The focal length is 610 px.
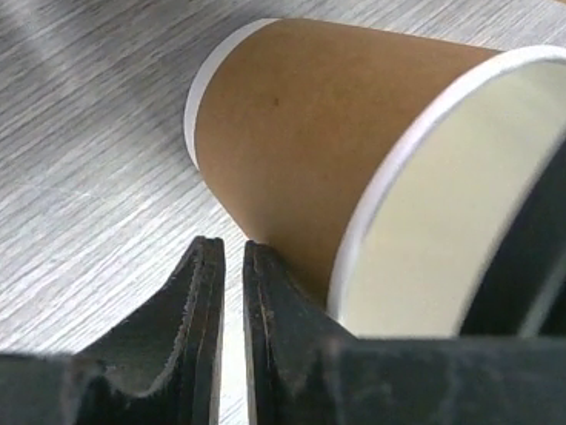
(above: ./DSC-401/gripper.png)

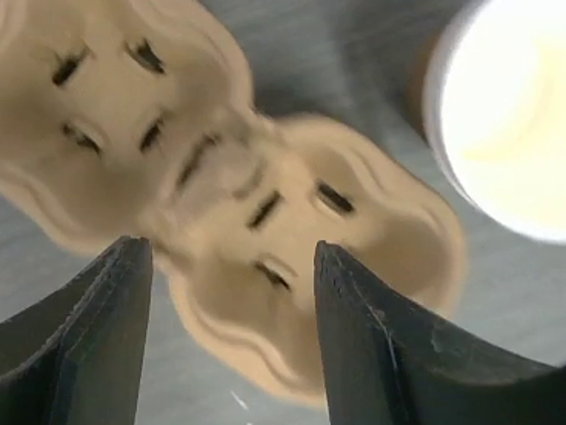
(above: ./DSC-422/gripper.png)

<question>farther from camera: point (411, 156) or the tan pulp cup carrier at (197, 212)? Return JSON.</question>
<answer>{"answer": "point (411, 156)"}</answer>
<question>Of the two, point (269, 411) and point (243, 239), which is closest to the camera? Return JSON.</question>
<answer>{"answer": "point (243, 239)"}</answer>
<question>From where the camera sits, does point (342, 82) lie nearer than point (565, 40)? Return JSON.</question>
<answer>{"answer": false}</answer>
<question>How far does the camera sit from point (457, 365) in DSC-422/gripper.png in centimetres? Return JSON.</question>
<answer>{"answer_cm": 7.5}</answer>
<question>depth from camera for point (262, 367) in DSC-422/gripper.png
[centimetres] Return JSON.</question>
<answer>{"answer_cm": 25.2}</answer>
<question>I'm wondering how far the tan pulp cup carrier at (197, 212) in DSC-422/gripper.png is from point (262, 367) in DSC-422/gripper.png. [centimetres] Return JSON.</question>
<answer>{"answer_cm": 7.1}</answer>
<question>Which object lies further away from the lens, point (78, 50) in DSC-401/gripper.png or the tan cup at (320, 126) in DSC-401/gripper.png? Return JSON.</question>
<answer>{"answer": "point (78, 50) in DSC-401/gripper.png"}</answer>
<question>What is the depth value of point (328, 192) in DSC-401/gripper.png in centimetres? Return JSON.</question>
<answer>{"answer_cm": 12.3}</answer>
